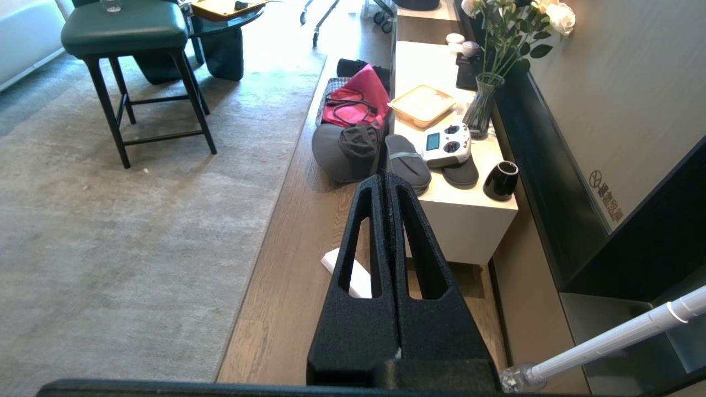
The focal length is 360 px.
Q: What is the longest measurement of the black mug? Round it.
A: About 12 centimeters.
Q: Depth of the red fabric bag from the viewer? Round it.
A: About 188 centimeters.
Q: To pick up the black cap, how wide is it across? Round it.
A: About 29 centimeters.
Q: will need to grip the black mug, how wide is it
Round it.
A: About 9 centimeters.
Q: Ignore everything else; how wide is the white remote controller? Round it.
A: About 15 centimeters.
